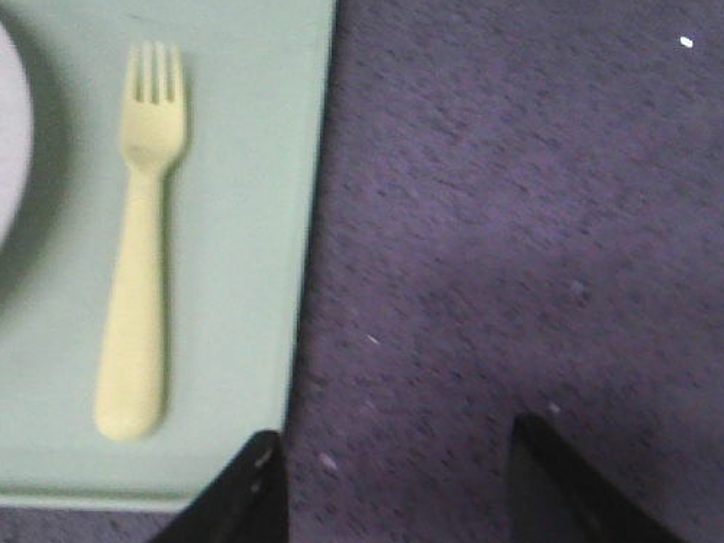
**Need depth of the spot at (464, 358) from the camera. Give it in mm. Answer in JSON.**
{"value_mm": 272}

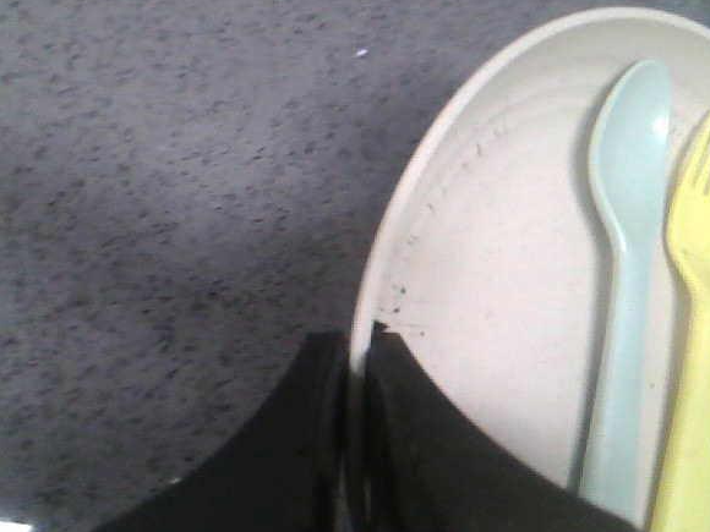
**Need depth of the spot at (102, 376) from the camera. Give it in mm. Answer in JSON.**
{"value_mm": 183}

